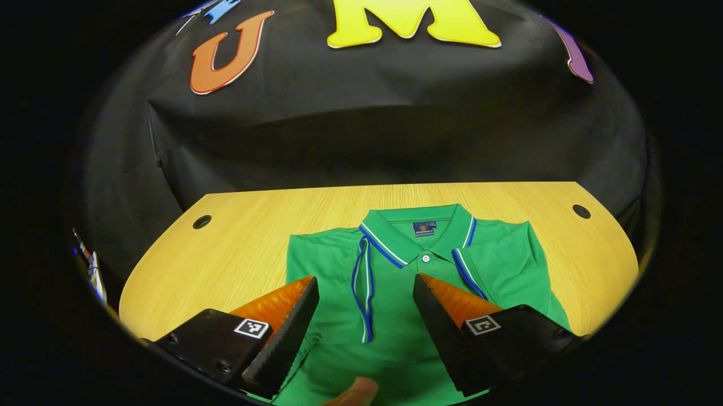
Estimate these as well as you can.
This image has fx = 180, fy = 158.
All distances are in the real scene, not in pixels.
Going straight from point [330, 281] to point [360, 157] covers 28.3 centimeters.
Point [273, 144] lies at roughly 37.1 centimeters from the camera.
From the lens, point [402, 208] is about 28.4 centimeters away.
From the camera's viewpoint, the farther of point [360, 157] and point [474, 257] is point [360, 157].
